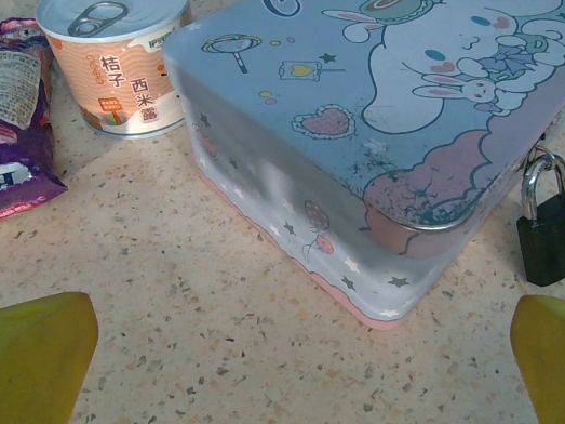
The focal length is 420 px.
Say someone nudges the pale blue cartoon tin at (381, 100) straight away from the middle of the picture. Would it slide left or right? right
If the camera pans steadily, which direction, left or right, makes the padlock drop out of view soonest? left
